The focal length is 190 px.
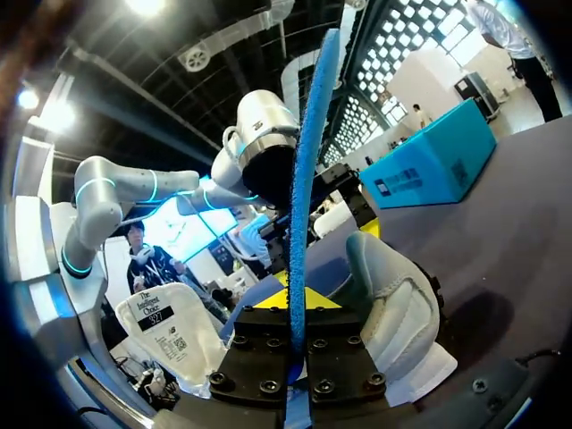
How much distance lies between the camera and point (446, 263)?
17.3 centimetres

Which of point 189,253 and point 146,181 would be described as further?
point 189,253

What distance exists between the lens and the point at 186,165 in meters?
5.504

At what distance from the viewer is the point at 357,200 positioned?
0.186 m

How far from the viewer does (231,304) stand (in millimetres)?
3462

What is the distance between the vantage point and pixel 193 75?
299.2 cm

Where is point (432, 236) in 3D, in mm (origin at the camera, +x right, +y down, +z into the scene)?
(212, 26, 244)

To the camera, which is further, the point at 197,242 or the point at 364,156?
the point at 364,156

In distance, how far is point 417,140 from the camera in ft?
0.869

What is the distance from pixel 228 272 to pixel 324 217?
11.376 ft

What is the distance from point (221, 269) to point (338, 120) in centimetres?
739.1

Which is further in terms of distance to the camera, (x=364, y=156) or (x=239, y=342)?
(x=364, y=156)

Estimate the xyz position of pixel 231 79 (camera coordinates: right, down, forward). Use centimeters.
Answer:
(-187.3, -387.4, 390.5)

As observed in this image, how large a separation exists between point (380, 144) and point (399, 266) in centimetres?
791.9

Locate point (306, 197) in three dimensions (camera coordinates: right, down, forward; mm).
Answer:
(3, -9, 70)

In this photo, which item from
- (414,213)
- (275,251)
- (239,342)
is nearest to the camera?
(239,342)

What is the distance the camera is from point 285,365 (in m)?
0.055

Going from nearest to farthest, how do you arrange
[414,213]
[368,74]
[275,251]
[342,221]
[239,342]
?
[239,342], [275,251], [414,213], [342,221], [368,74]

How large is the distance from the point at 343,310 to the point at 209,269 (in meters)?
4.544

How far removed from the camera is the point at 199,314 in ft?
0.423

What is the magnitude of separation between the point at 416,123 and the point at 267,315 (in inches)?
260.80

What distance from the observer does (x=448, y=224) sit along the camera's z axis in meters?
0.230

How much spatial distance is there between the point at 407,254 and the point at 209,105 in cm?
597.4
